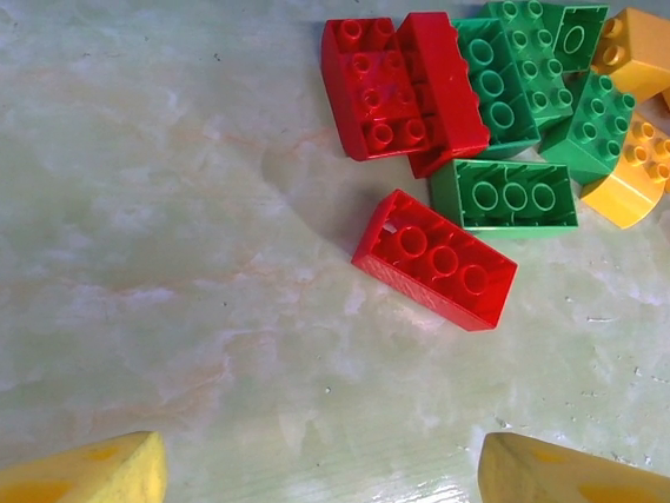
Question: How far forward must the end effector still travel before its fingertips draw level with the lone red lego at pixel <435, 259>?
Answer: 107 mm

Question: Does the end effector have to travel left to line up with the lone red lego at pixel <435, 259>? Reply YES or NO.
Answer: NO

